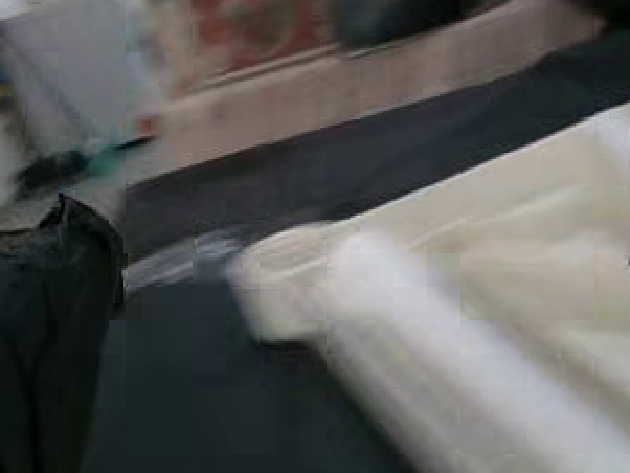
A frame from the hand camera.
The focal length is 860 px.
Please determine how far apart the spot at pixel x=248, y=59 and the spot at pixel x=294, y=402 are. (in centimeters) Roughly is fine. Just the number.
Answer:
72
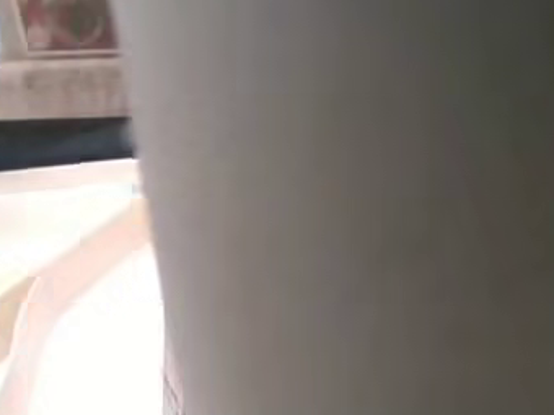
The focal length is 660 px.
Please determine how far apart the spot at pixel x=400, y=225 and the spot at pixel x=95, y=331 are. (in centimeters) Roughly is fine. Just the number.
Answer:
33
